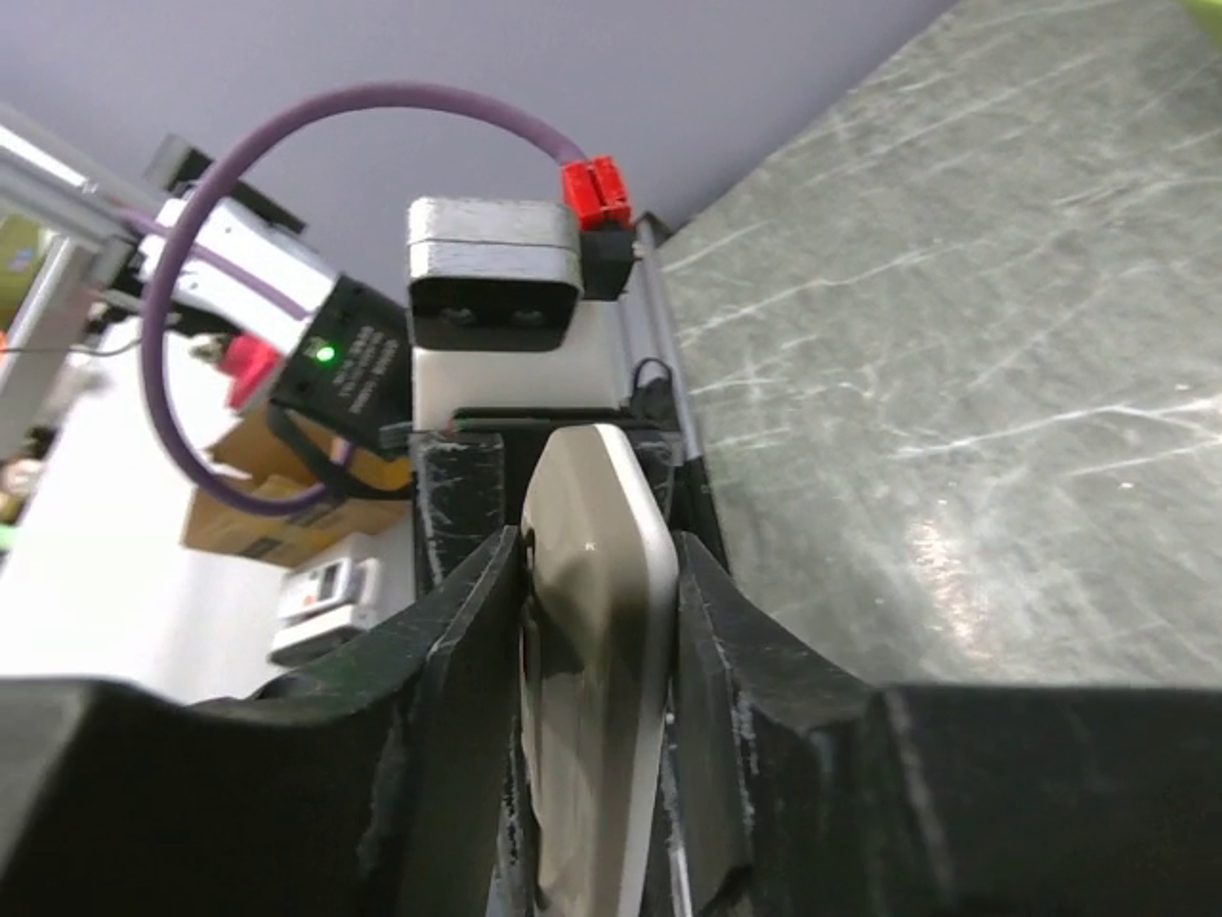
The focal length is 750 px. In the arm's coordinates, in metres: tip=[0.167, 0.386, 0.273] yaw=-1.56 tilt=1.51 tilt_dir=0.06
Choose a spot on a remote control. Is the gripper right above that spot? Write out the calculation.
Remote control: at (596, 652)
Where the gripper would land: (598, 547)
Error right in the picture ≈ 0.013 m
Error up in the picture ≈ -0.027 m
Picture right, in the arm's axes = (cos(yaw), sin(yaw)) = (cos(-1.56), sin(-1.56)) = (0.011, -1.000)
Picture up, in the arm's axes = (-sin(yaw), cos(yaw)) = (1.000, 0.011)
Move = error right * picture right + error up * picture up = 0.013 * (0.011, -1.000) + (-0.027) * (1.000, 0.011) = (-0.027, -0.013) m
Goal = tip + move = (0.167, 0.386) + (-0.027, -0.013) = (0.140, 0.373) m
Length of the move = sqrt((-0.027)^2 + (-0.013)^2) = 0.030 m
Lined up (within 0.02 m)? 0.030 >= 0.02, so no
